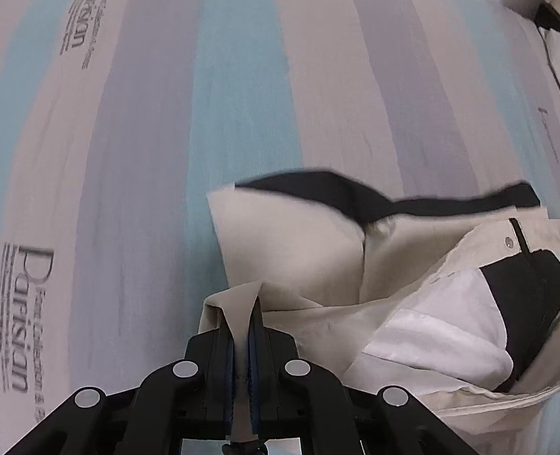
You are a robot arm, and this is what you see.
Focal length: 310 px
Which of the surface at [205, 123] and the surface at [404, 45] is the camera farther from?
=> surface at [404, 45]
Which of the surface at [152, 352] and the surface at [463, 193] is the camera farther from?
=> surface at [463, 193]
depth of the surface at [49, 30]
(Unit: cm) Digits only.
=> 39.2
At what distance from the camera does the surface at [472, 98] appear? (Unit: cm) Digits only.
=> 46.3
